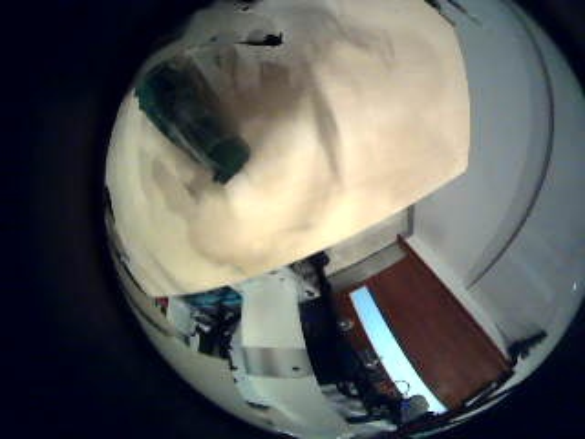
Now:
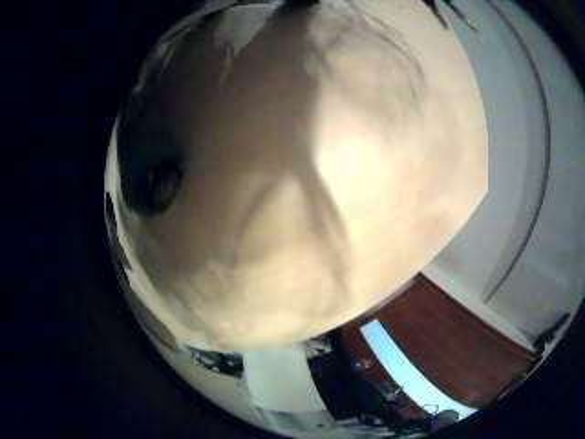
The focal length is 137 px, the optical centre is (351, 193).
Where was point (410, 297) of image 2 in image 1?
[397, 268]
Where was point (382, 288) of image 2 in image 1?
[360, 217]
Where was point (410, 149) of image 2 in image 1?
[381, 121]
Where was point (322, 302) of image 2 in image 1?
[318, 217]
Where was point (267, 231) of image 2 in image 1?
[293, 159]
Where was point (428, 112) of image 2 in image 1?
[400, 98]
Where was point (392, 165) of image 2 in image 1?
[367, 130]
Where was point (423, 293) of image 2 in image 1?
[410, 267]
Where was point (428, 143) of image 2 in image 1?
[397, 119]
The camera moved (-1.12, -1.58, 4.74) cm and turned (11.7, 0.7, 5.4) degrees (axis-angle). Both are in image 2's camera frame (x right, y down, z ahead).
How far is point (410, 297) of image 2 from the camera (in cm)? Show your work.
Match in image 1: (397, 268)
Lens distortion: too large to triangulate
Estimated depth: about 100.0 cm
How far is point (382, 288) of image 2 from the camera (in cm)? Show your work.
Match in image 1: (360, 217)
Lens distortion: too large to triangulate
Estimated depth: about 8.5 cm
